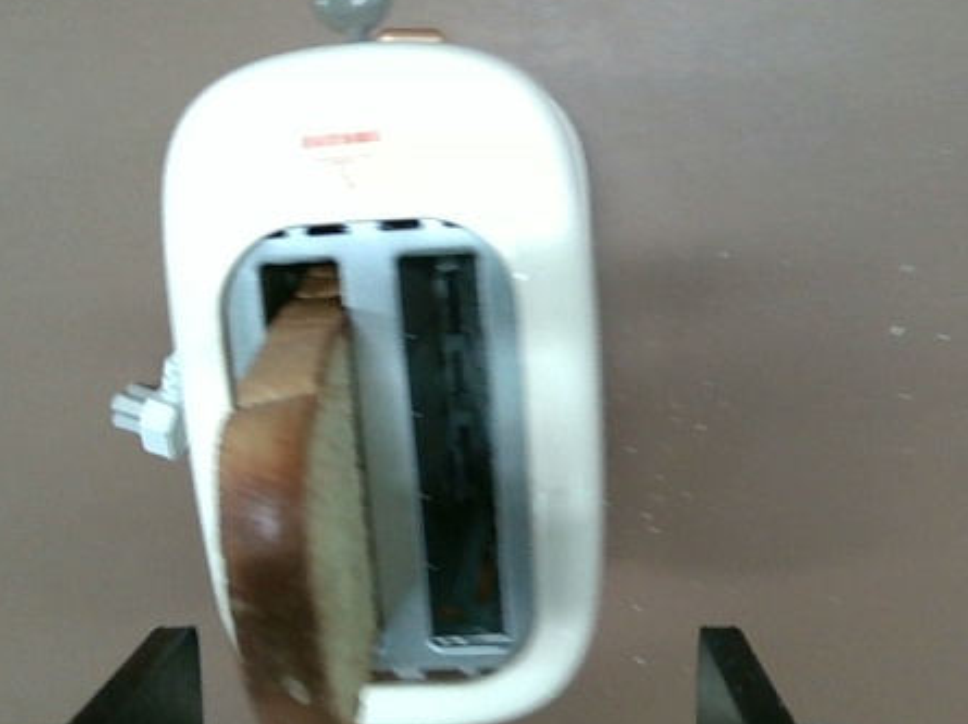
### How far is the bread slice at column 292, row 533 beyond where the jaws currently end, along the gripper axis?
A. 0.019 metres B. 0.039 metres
A

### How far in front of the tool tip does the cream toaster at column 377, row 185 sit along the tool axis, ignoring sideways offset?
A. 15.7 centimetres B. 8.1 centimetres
B

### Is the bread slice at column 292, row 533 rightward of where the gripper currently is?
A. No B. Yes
A

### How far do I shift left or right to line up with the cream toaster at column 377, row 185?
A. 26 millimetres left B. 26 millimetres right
A

